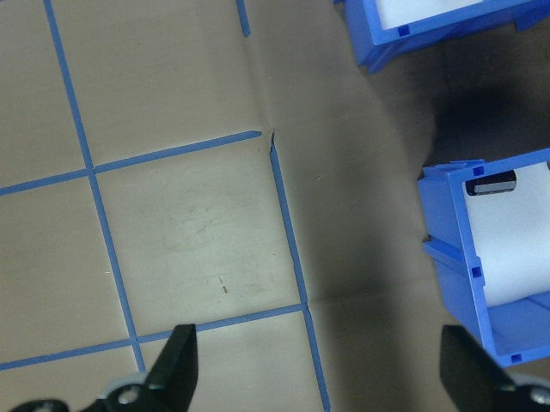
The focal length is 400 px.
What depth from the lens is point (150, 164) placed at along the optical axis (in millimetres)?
515

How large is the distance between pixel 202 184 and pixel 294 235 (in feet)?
0.448

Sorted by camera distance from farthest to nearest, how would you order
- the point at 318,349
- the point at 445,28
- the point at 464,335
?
the point at 318,349
the point at 445,28
the point at 464,335

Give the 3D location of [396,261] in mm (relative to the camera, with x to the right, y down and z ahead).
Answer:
(153, 72, 517)

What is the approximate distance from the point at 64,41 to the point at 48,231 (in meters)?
0.246

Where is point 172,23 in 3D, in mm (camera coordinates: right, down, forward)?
(-133, -228, 495)

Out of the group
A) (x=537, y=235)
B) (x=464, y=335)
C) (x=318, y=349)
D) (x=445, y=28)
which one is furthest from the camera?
(x=318, y=349)

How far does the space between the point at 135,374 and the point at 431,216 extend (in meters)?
0.440

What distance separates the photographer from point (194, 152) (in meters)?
0.512

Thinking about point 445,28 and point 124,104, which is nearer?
point 445,28

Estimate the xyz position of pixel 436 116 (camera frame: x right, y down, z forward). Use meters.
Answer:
(0.197, -0.113, 0.497)

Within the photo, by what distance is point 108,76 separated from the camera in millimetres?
505

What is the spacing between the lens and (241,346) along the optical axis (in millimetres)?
537

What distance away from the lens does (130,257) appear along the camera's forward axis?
0.529 metres

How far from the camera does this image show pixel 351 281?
0.522 m

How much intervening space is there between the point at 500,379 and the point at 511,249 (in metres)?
0.435

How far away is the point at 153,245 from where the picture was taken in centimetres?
52.6

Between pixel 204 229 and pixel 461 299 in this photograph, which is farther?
pixel 204 229

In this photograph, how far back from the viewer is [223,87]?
1.646 ft

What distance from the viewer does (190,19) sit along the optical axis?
1.621 ft

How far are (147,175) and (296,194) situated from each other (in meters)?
0.196

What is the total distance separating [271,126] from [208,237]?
0.166 m
